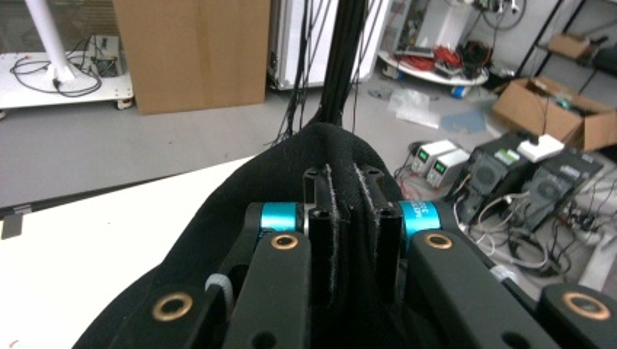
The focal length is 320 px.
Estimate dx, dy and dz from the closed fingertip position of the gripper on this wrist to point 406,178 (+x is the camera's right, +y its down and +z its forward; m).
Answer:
(0.514, 0.016, 1.568)

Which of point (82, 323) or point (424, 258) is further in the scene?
point (82, 323)

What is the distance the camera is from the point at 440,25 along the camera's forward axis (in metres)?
2.547

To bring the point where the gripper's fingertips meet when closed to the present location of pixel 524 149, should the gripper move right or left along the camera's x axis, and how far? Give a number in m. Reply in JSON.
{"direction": "right", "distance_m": 0.894}

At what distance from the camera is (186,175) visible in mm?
556

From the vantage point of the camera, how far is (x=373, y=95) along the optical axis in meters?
2.403

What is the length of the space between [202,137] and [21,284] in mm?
1377

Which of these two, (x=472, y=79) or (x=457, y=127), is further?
(x=472, y=79)

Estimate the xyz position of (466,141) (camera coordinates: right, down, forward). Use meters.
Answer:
(1.039, -0.211, 2.072)

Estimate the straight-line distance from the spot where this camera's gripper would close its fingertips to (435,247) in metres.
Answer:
0.049

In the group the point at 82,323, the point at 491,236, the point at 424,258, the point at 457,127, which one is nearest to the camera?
the point at 424,258

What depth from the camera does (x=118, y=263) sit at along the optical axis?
0.411 metres

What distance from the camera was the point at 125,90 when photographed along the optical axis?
5.821 feet

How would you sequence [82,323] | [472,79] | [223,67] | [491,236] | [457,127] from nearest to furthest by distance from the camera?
1. [82,323]
2. [491,236]
3. [223,67]
4. [457,127]
5. [472,79]

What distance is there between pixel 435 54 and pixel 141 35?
7.109ft

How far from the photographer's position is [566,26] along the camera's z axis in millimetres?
2419

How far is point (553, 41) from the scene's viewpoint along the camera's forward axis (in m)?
2.359

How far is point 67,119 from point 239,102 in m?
0.907

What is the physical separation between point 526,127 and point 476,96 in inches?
26.18

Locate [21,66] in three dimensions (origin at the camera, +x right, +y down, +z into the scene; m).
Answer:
(-1.658, -0.623, 1.816)

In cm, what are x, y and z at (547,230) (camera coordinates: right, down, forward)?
(115.0, 27.2, 150.6)

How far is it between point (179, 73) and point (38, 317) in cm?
158.6

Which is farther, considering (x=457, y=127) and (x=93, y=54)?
(x=457, y=127)

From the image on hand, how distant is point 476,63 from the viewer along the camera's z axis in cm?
269.8

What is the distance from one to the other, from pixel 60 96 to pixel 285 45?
1.229 meters

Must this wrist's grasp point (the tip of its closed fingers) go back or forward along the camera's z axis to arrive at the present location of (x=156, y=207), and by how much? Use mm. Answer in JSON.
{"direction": "forward", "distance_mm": 379}

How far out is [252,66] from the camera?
72.76 inches
